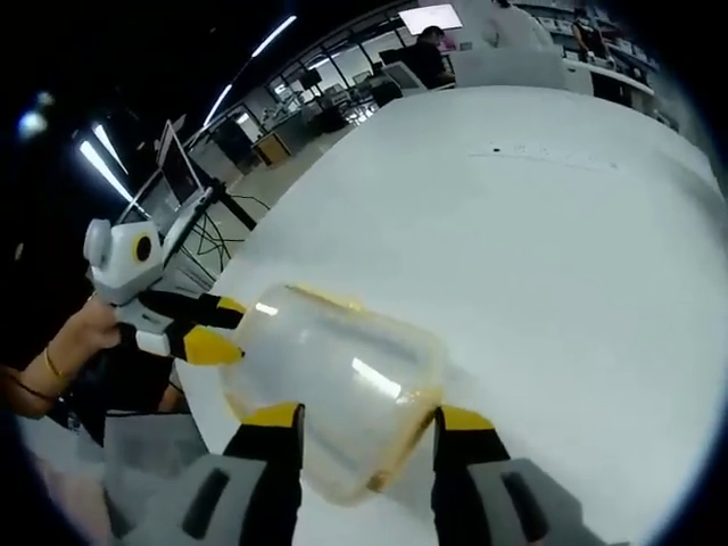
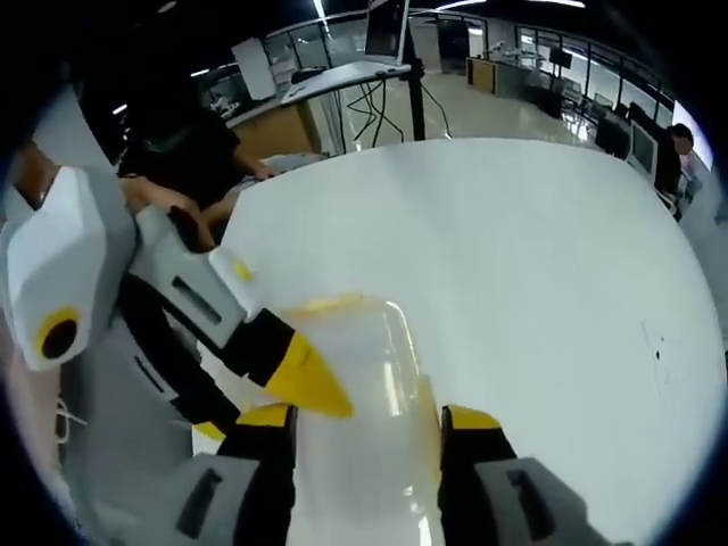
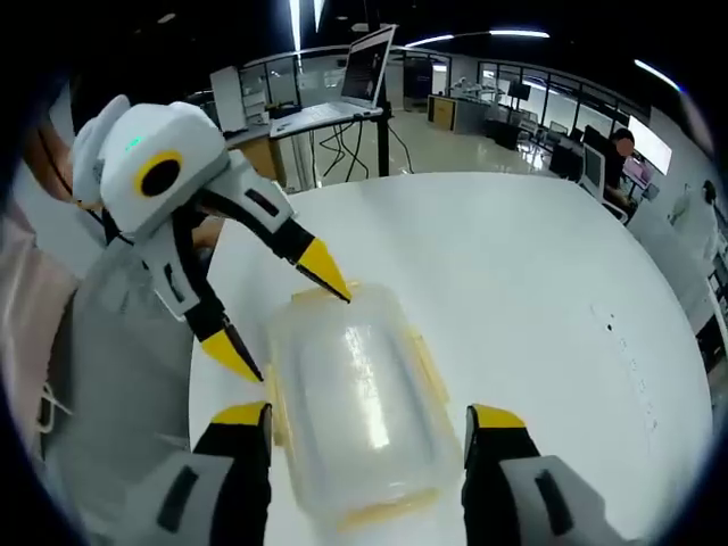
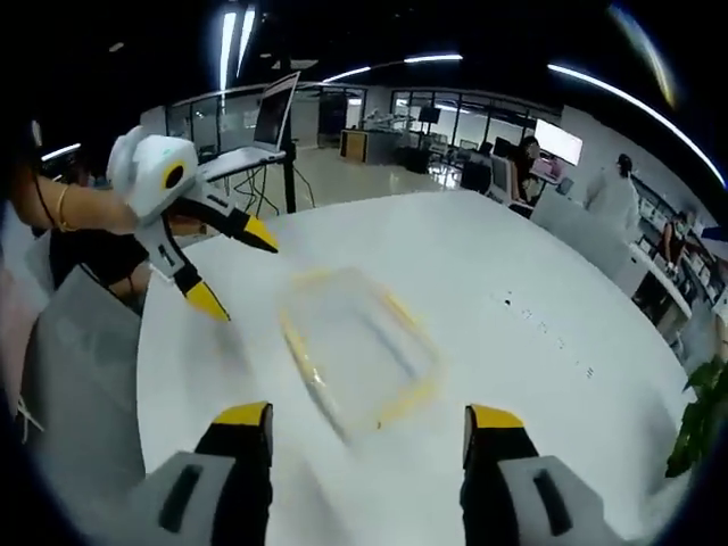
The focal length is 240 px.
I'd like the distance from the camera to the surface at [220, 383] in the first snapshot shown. Depth: 11 in.
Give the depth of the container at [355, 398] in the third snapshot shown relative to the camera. Roughly 8 in.
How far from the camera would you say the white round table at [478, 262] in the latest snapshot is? It's 18 in away.
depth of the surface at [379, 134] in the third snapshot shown 25 in or so.
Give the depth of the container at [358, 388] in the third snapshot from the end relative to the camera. I'd estimate 8 in.
